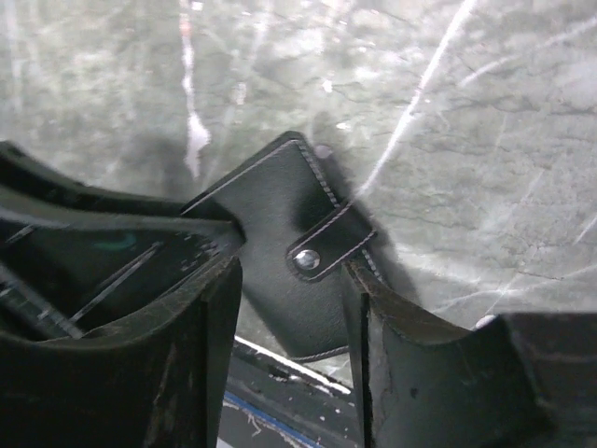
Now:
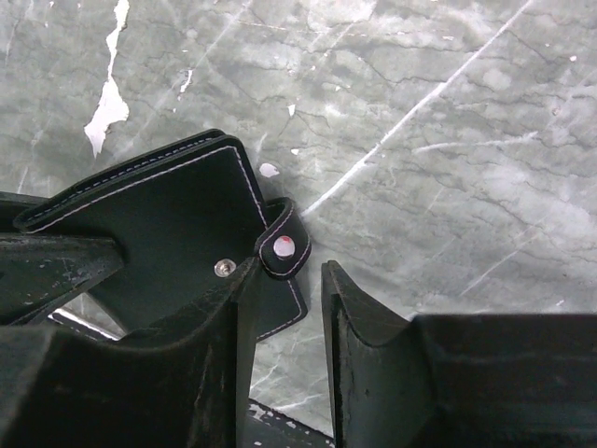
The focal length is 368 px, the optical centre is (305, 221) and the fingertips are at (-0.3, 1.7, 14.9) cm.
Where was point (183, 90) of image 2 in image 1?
[240, 102]
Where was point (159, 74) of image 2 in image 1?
[221, 96]
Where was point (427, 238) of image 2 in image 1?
[507, 179]
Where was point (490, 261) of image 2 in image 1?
out of view
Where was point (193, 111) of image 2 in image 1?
[252, 118]
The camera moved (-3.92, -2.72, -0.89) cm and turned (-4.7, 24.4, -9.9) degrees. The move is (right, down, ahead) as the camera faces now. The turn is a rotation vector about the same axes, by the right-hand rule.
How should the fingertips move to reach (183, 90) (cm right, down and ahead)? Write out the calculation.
In image 1: (240, 102)
Lens distortion: small
With the camera's turn undone = (240, 102) rotated by (4.7, -24.4, 9.9) degrees = (79, 15)
Disparity in x = 79 - 183 = -104 px
Pixels from centre = 79 - 305 = -226 px
Depth = (focal length · move right - pixels from centre · move ahead) / disparity = (368 · (-3.92) - (-226) · (-0.89)) / (-104) = (-1442.56 - 201.14) / (-104) = -1643.7 / (-104) = 15.8 cm
Right of the camera = (x - centre x) · depth / focal length = (183 - 305) · 15.8 / 368 = -5.2 cm
Down from the camera = (y - centre y) · depth / focal length = (90 - 221) · 15.8 / 368 = -5.6 cm
Offset = (right, down, depth) - fingertips = (-5.2, -5.6, 15.8) - (-0.3, 1.7, 14.9) = (-4.9, -7.3, 0.9) cm
Between the fingers? no
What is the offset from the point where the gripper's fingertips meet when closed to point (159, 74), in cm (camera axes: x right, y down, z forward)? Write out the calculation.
In image 1: (221, 96)
Lens distortion: small
With the camera's turn undone = (221, 96) rotated by (4.7, -24.4, 9.9) degrees = (53, -2)
Disparity in x = 53 - 159 = -106 px
Pixels from centre = 53 - 305 = -252 px
Depth = (focal length · move right - pixels from centre · move ahead) / disparity = (368 · (-3.92) - (-252) · (-0.89)) / (-106) = (-1442.56 - 224.28) / (-106) = -1666.84 / (-106) = 15.7 cm
Right of the camera = (x - centre x) · depth / focal length = (159 - 305) · 15.7 / 368 = -6.2 cm
Down from the camera = (y - centre y) · depth / focal length = (74 - 221) · 15.7 / 368 = -6.3 cm
Offset = (right, down, depth) - fingertips = (-6.2, -6.3, 15.7) - (-0.3, 1.7, 14.9) = (-5.9, -8.0, 0.8) cm
Between the fingers? no
